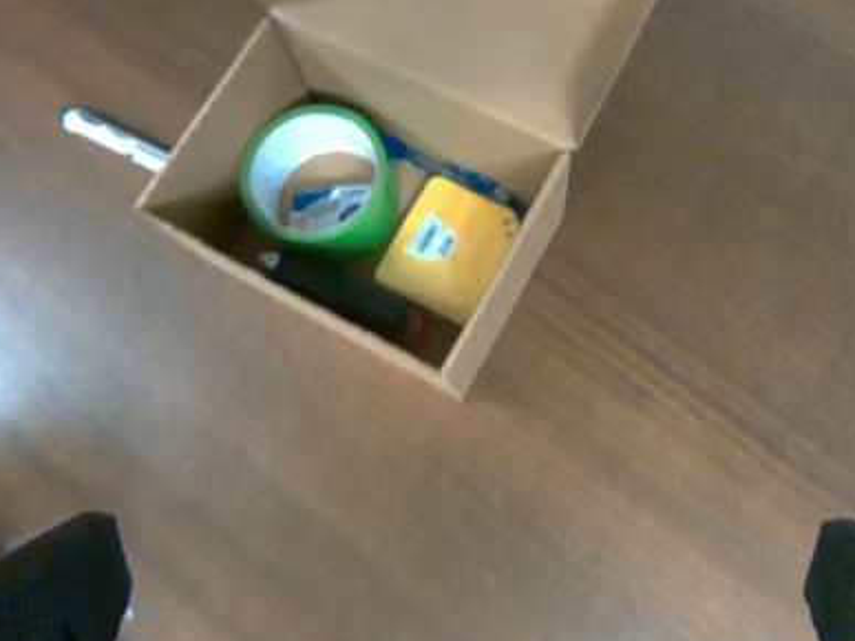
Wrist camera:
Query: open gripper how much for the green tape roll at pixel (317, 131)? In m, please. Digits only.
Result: 0.094
